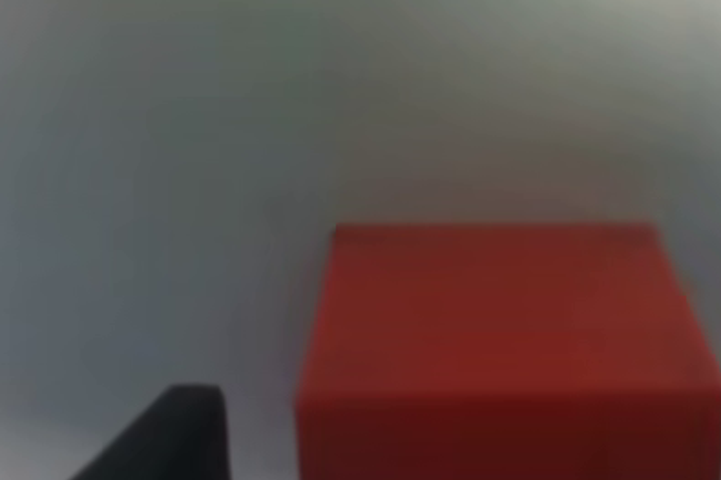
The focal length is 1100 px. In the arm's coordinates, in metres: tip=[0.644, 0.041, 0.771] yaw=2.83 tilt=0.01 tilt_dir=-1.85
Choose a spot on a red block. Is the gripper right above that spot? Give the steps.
Red block: at (513, 398)
Spot straight below the gripper: (493, 426)
Error right in the picture ≈ 0.001 m
Error up in the picture ≈ 0.016 m
Picture right, in the arm's axes = (cos(yaw), sin(yaw)) = (cos(2.83), sin(2.83)) = (-0.952, 0.307)
Picture up, in the arm's axes = (-sin(yaw), cos(yaw)) = (-0.307, -0.952)
Move = error right * picture right + error up * picture up = 0.001 * (-0.952, 0.307) + 0.016 * (-0.307, -0.952) = (-0.006, -0.015) m
New position = tip + move = (0.644, 0.041) + (-0.006, -0.015) = (0.638, 0.026) m
Distance to move = sqrt((-0.006)^2 + (-0.015)^2) = 0.016 m
Lined up (within 0.02 m)? 0.016 < 0.02, so yes
